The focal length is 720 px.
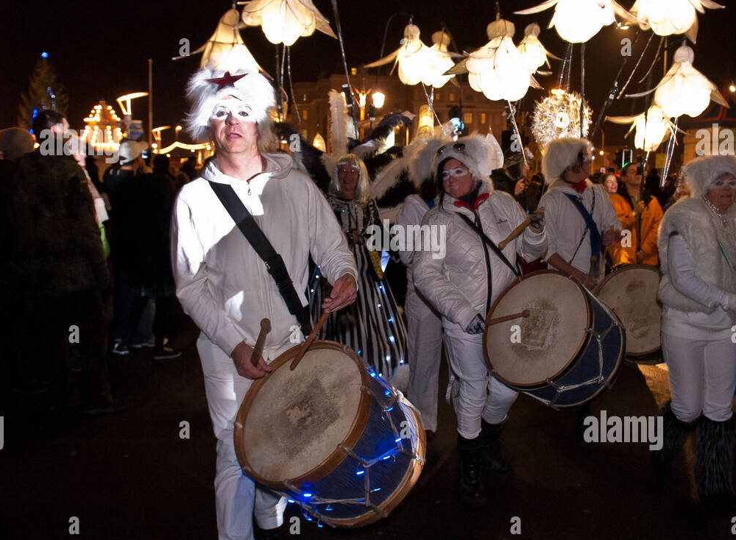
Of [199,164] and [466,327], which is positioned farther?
[199,164]

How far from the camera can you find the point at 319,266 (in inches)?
128

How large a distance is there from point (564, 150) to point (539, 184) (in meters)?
5.91

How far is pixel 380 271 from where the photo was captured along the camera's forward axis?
510cm

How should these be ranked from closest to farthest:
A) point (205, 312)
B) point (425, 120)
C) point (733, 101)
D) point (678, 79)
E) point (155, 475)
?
1. point (205, 312)
2. point (155, 475)
3. point (678, 79)
4. point (425, 120)
5. point (733, 101)

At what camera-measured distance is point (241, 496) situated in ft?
10.1

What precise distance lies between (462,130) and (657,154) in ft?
41.5

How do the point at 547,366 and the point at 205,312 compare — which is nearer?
the point at 205,312

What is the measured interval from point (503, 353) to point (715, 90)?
450cm

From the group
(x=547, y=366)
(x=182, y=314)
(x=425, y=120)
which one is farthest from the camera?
(x=425, y=120)

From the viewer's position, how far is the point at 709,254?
3933mm

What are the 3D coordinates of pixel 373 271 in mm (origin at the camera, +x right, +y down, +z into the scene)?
(40, 13, 5040)

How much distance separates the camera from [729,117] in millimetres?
16775

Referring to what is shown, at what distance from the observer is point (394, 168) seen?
5.86 meters

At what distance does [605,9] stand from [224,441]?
455 centimetres

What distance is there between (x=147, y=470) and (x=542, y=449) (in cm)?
263

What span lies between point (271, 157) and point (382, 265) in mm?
2355

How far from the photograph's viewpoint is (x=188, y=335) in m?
9.01

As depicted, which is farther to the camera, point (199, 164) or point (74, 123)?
point (74, 123)

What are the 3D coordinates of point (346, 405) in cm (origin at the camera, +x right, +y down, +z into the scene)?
(-8, 49, 265)

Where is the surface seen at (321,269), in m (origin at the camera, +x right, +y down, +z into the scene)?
(-0.21, 0.00, 3.24)

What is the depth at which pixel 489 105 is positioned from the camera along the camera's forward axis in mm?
65455

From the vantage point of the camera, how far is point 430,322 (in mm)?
5041
